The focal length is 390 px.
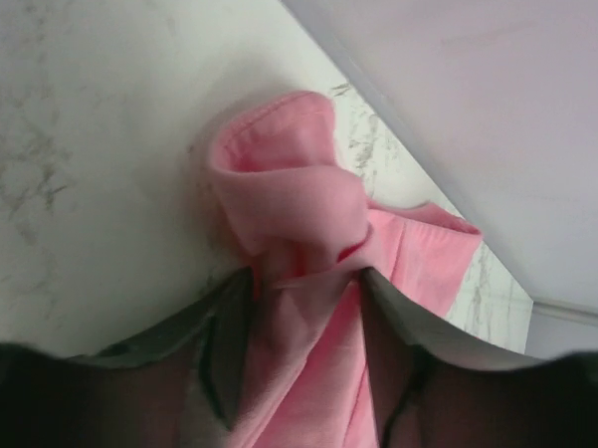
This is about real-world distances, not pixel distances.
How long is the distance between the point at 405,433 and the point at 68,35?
123 mm

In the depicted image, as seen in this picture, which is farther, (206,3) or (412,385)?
(206,3)

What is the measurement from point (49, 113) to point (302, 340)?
0.328 feet

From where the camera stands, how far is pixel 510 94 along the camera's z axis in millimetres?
178

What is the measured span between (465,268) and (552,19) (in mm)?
180

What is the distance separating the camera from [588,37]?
13.6 centimetres

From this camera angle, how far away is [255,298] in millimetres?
148

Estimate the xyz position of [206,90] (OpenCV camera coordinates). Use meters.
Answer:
(-0.031, -0.045, 0.132)

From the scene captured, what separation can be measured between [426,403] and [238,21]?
134 millimetres

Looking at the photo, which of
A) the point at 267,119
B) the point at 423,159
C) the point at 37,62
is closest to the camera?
the point at 37,62

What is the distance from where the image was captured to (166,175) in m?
0.125

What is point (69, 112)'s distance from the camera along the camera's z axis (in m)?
0.102

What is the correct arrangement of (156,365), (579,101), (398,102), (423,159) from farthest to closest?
(423,159) → (398,102) → (579,101) → (156,365)

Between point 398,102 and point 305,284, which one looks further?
point 398,102

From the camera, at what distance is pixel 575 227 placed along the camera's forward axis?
31.3 centimetres

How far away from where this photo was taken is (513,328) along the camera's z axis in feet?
1.862

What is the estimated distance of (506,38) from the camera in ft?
0.485

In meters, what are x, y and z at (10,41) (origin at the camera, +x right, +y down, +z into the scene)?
(-0.067, -0.042, 0.092)

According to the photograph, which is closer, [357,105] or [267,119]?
[267,119]

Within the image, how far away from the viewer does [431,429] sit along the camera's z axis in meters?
0.063

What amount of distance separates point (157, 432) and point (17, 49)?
0.092m

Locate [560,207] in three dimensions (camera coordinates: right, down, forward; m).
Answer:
(0.195, -0.012, 0.284)

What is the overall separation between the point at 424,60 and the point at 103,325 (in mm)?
164
